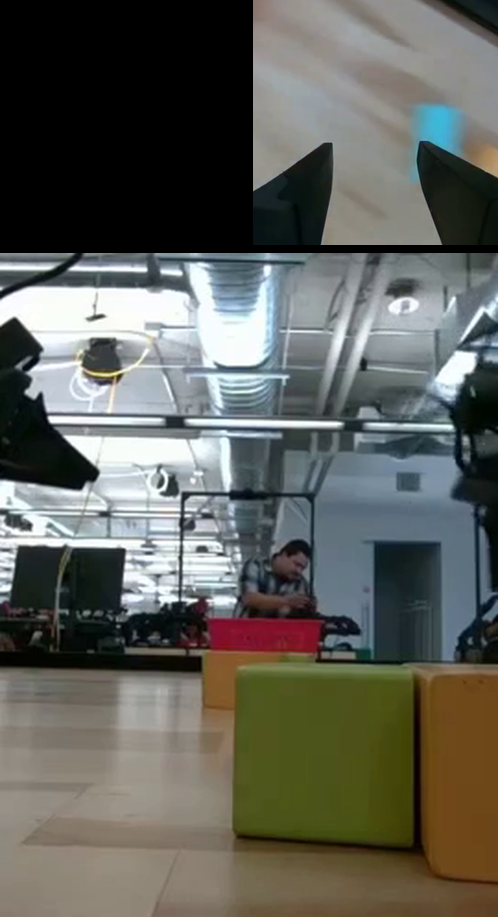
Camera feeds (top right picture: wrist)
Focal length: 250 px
what sideways move puts the gripper in line with the blue block located at (437, 136)?
Right: 6.0 centimeters
Ignoring left-right and up-down, how far ahead of the fingers along the gripper's pointing direction is the blue block located at (437, 136)?
8.6 centimeters
